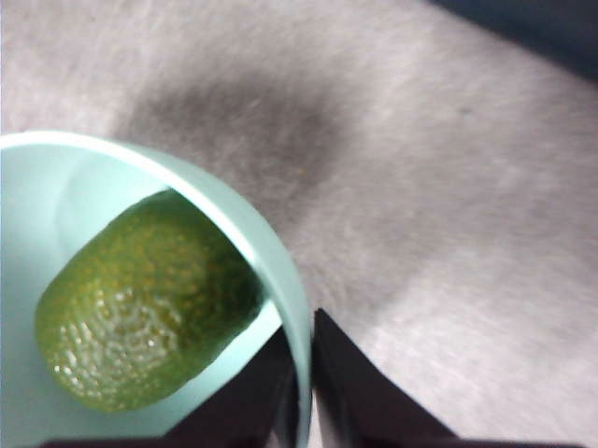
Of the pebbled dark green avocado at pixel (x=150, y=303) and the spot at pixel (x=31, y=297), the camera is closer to the pebbled dark green avocado at pixel (x=150, y=303).
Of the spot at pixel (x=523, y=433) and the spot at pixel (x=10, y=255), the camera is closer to the spot at pixel (x=10, y=255).
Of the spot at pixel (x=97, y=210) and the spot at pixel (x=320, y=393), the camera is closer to the spot at pixel (x=320, y=393).
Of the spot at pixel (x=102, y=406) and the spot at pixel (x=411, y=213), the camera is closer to the spot at pixel (x=102, y=406).
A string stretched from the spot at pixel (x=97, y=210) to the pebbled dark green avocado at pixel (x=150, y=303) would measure 4.9 cm.
